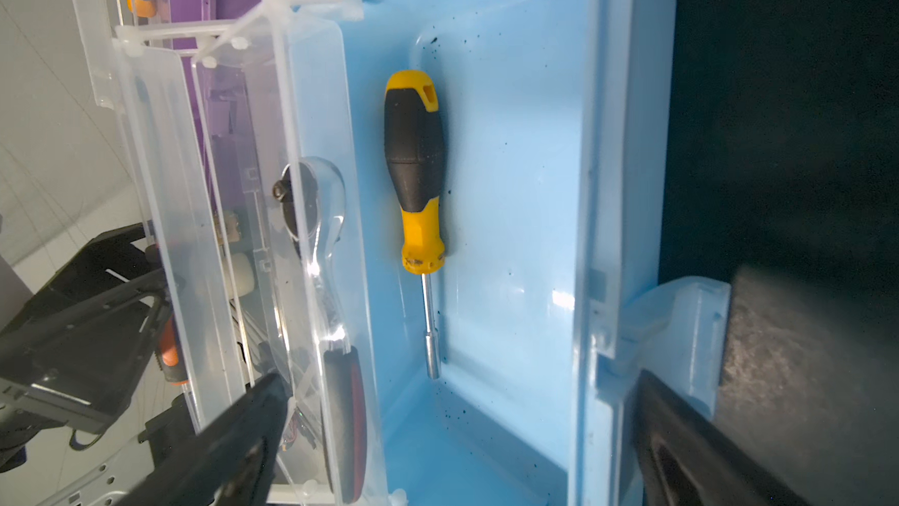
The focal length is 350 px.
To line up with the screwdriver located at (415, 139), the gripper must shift left.
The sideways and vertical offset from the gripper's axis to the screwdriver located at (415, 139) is 1.5 centimetres left and 3.7 centimetres up.
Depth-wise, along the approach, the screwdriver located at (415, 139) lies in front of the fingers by 10.2 centimetres.
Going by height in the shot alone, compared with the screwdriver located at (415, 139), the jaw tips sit lower.
